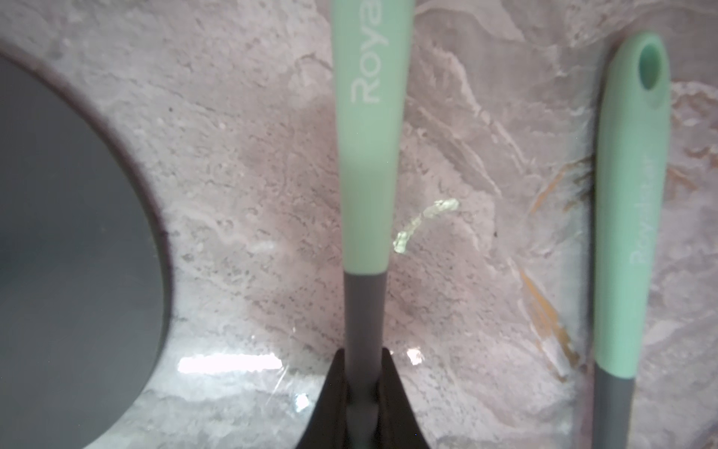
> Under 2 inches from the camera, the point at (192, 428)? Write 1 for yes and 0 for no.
0
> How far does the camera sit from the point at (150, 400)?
Around 3.7 inches.
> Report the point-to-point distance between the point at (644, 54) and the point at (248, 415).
Straight line: 7.2 inches.
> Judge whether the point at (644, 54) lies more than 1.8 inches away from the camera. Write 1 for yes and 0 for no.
1
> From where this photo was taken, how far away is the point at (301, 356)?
It's roughly 3.8 inches from the lens.
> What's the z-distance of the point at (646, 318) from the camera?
4.1 inches.
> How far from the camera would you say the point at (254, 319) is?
3.6 inches or so.
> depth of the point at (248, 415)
3.9 inches from the camera.
